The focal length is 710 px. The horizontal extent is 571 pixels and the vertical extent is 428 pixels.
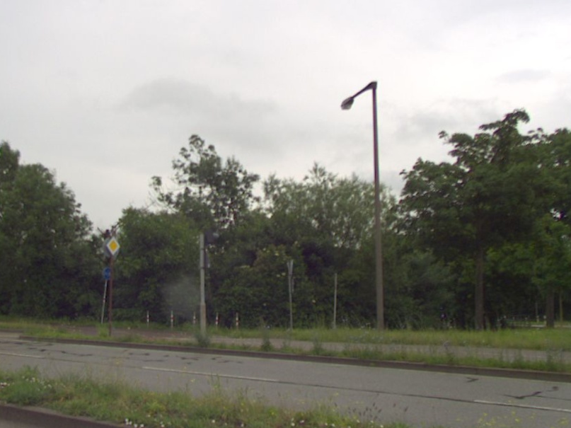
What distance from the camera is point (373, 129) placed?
2276 cm

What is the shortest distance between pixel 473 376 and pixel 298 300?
22212mm

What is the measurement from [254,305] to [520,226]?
1267 centimetres

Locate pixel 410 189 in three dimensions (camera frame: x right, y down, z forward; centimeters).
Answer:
(547, -98, 3321)

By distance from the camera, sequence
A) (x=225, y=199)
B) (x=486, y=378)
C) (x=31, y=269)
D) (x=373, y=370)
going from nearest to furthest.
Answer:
(x=486, y=378), (x=373, y=370), (x=31, y=269), (x=225, y=199)

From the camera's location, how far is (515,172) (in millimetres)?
31573

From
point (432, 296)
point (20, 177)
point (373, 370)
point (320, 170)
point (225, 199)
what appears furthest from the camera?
point (225, 199)

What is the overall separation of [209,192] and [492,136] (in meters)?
22.1

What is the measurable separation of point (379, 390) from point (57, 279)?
29013mm

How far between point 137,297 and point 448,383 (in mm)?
26245

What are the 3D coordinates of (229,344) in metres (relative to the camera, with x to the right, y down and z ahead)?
(-1.38, 3.12, 17.29)

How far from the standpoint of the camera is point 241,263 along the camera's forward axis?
1547 inches

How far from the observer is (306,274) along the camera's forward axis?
125 feet

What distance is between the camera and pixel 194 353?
55.7ft

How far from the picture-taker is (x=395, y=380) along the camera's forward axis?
38.4 ft

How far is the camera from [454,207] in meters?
32.5

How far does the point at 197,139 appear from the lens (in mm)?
52723

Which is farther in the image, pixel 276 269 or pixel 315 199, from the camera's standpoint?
pixel 315 199

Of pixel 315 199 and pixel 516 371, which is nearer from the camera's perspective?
pixel 516 371

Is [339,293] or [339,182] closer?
[339,293]

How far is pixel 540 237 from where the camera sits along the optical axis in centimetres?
3741

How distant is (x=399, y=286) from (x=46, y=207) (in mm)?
19648

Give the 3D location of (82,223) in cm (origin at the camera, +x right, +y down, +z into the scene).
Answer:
(-1215, 50, 4115)
